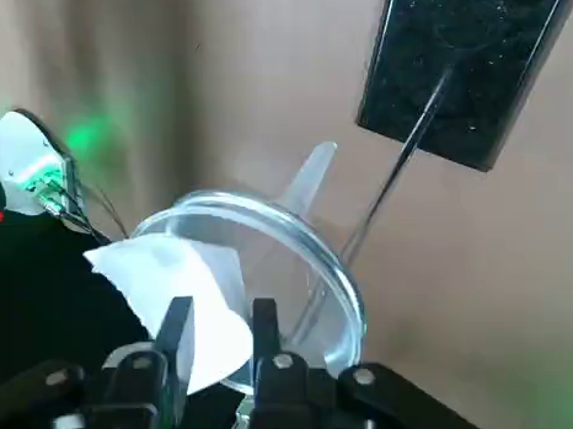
- How far must the arm move sideways so the gripper is aligned with the paper near (x=153, y=268)? No need to be exact.
- 0.02 m left.
- Give the vertical distance between the gripper's pointing direction and the paper near (x=153, y=268) in the hand-mounted camera view. No need to be exact.
- 0.02 m up in the wrist view.
